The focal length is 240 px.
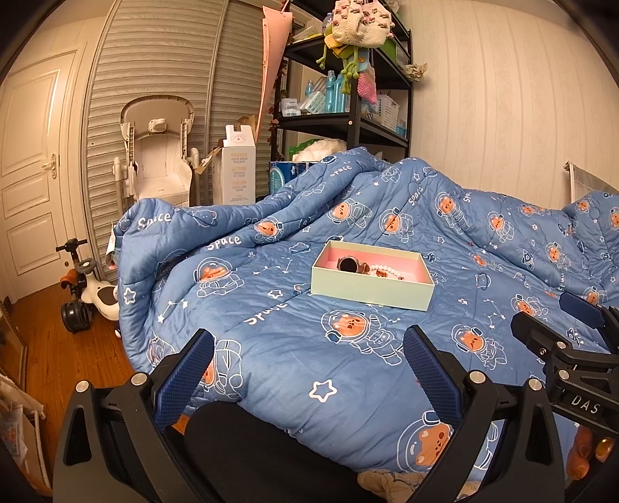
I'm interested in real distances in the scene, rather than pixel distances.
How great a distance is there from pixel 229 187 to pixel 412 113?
135.7 cm

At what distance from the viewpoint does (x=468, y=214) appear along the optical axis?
596 millimetres

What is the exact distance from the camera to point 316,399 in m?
0.20

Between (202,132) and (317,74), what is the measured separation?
1.20m

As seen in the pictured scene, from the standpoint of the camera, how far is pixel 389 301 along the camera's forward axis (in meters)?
0.36

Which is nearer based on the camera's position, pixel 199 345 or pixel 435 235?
pixel 199 345

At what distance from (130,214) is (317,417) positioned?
0.48 meters

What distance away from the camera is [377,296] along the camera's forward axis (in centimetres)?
36.1

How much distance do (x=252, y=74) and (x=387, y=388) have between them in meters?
2.10

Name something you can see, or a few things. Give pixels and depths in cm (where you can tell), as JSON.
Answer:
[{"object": "white door", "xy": [29, 170]}, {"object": "tall white carton", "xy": [239, 170], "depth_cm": 72.0}, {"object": "small ride-on toy", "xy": [87, 294]}, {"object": "black shelf", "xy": [354, 124], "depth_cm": 82.9}, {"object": "white baby chair", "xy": [157, 155], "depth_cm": 111.1}]

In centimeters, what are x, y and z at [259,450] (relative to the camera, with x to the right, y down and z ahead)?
(-4.9, 18.8, 17.7)

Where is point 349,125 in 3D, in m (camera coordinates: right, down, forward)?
(0.164, -0.547, 0.841)

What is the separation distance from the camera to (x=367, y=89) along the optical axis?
75.9cm

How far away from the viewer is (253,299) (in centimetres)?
34.2

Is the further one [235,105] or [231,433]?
[235,105]

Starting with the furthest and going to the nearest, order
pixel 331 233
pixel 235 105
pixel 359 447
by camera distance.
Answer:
pixel 235 105 → pixel 331 233 → pixel 359 447

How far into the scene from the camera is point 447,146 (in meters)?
1.22

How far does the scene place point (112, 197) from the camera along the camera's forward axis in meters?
0.98
